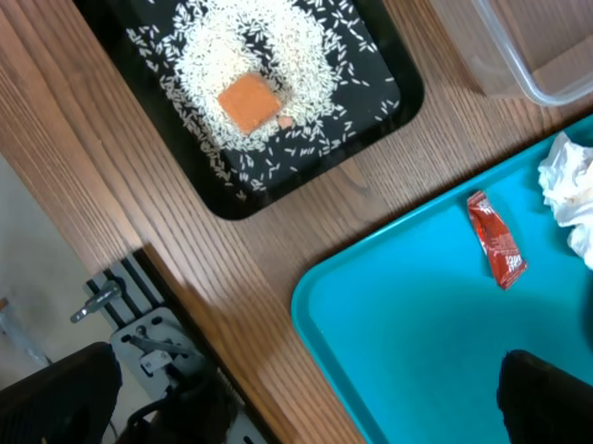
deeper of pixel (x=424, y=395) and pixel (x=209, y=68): pixel (x=424, y=395)
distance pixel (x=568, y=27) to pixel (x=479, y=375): 30.5 cm
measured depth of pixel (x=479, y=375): 36.8 cm
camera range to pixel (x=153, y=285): 36.3 cm
